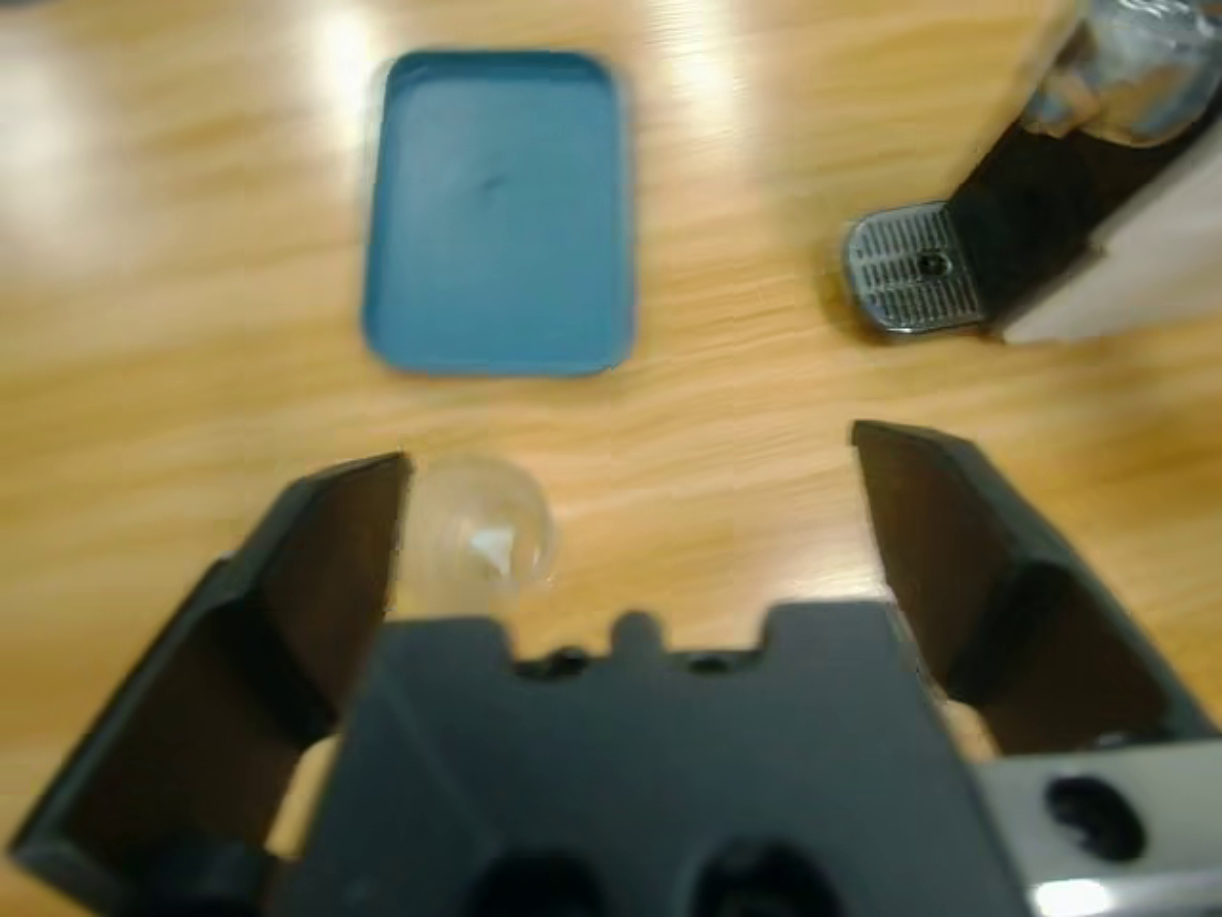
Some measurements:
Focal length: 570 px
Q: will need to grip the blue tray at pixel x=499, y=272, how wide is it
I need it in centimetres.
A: 17.0 centimetres
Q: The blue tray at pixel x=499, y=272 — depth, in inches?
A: 14.5 inches
